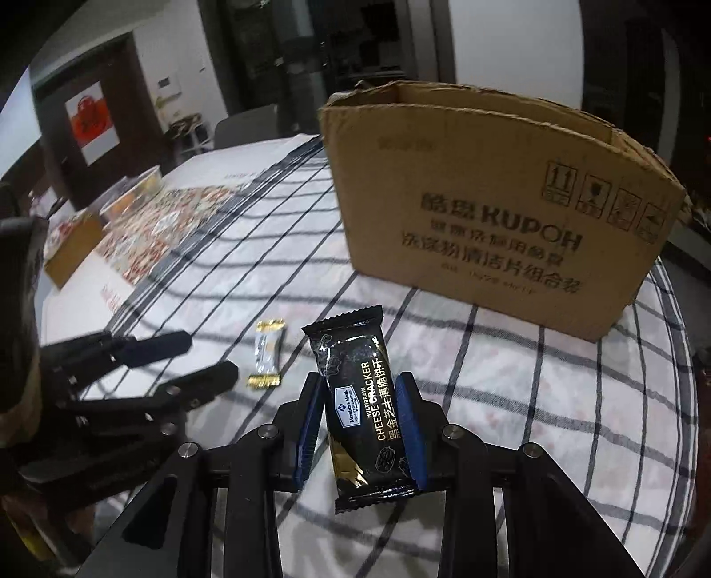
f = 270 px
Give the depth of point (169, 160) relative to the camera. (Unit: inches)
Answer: 63.3
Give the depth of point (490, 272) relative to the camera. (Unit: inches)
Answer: 6.9
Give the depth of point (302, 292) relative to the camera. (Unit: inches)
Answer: 9.8
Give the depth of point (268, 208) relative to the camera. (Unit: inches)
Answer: 14.7
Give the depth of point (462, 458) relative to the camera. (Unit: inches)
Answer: 2.5
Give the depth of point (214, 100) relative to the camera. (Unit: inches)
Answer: 54.5
